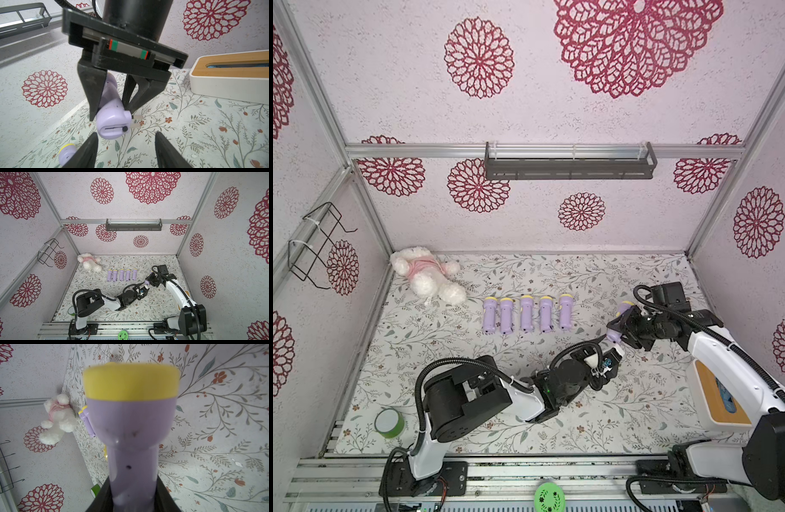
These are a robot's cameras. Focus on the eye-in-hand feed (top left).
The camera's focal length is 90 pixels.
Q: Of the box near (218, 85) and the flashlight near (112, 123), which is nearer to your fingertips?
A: the flashlight
